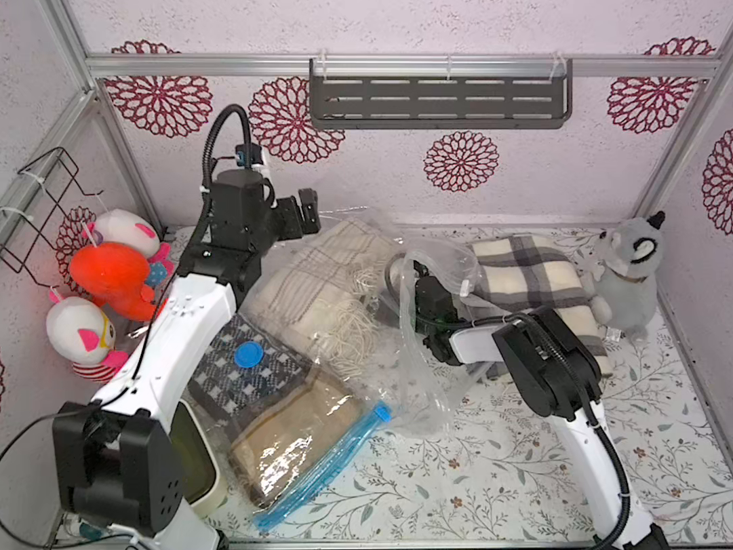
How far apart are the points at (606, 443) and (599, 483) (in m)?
0.054
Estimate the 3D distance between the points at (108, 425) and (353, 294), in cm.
63.6
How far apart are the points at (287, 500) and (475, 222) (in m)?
0.785
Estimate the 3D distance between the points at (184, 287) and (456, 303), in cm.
66.1
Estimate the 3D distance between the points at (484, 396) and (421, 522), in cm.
26.0
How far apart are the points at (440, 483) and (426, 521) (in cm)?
6.4
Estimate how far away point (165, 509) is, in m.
0.470
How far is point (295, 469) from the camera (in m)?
0.832
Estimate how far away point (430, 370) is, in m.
0.989
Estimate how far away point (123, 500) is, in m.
0.447
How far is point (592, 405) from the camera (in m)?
0.654
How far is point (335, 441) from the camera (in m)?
0.846
